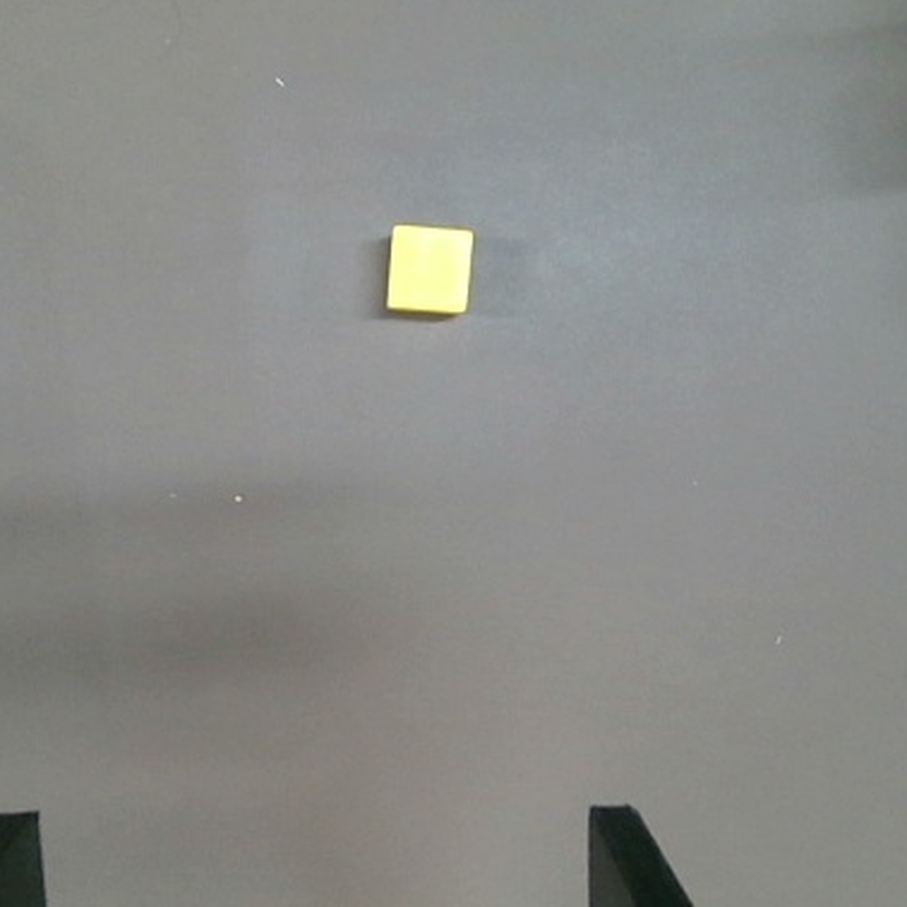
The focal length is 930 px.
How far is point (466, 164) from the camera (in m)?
0.60
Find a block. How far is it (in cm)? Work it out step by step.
Location: (430, 272)
Opposite edges: (425, 318), (431, 227)
Size in pixels = sqrt((431 - 425)^2 + (318 - 227)^2) = 91 px
True size: about 5.6 cm
Depth = focal length * true size / size in pixels = 930 * 5.6 / 91 = 57.2 cm
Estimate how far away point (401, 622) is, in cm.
65.4
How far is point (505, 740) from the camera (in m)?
0.67
